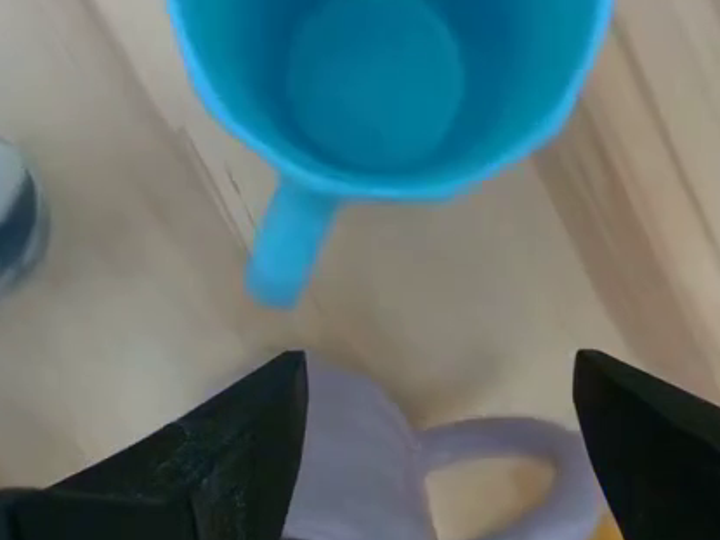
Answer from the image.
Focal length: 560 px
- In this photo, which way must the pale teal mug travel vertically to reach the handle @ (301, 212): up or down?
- down
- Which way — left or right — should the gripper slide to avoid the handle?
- right
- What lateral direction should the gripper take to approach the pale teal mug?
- left
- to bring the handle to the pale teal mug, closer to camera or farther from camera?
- farther
